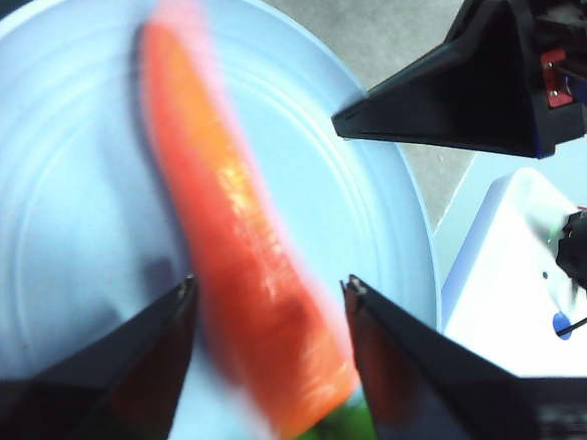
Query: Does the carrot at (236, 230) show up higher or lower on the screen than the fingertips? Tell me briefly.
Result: The carrot at (236, 230) is higher in the camera image.
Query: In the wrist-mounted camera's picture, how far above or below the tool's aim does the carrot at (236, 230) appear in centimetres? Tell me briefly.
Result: Roughly 0.3 cm up.
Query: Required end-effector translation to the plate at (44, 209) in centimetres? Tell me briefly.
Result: Travel 7.9 cm to the left, 1.2 cm up and 4.1 cm forward.
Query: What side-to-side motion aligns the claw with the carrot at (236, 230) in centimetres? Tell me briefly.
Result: About 1.4 cm to the left, I think.
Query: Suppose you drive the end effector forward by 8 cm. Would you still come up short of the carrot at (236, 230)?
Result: no
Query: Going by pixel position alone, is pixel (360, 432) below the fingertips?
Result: Yes.
